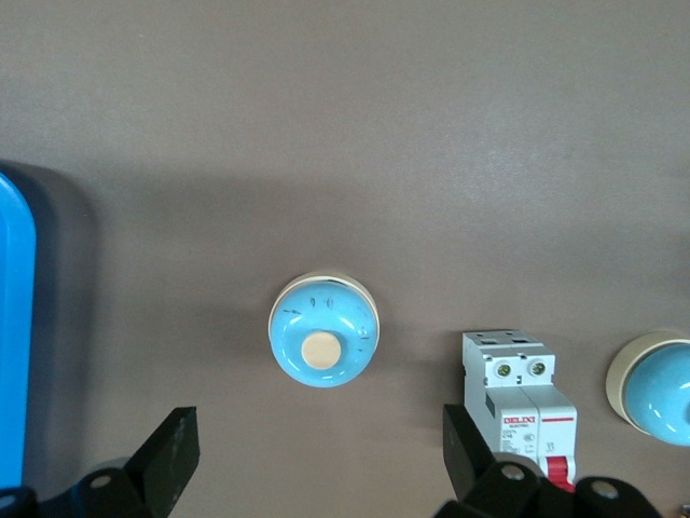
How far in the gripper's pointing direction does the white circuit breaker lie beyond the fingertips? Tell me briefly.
Roughly 2.6cm ahead of the tips.
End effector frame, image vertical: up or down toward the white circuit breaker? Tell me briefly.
Needs to go down.
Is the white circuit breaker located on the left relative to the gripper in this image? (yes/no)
no
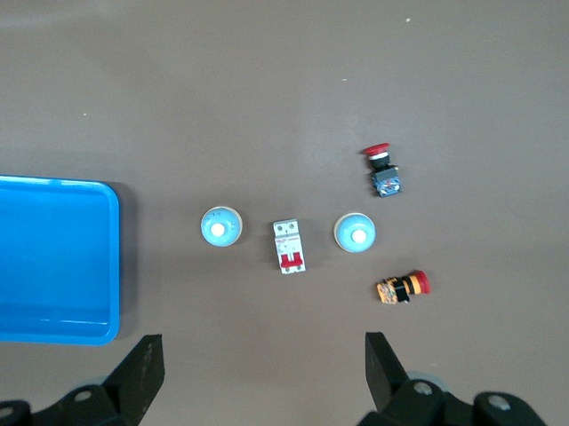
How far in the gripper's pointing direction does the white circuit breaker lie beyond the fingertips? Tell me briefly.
Roughly 33.7cm ahead of the tips.
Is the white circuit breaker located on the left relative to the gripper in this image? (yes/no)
no
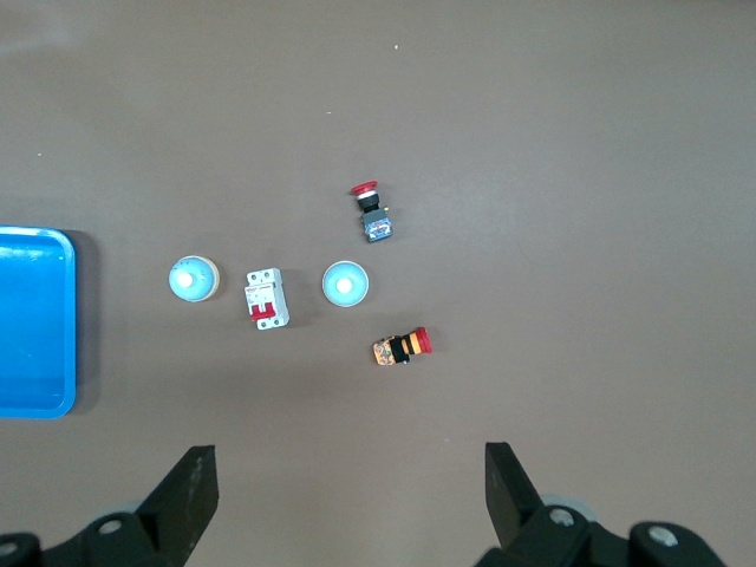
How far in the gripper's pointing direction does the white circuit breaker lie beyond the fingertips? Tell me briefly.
Roughly 42.1cm ahead of the tips.
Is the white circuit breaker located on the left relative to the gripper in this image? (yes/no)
yes
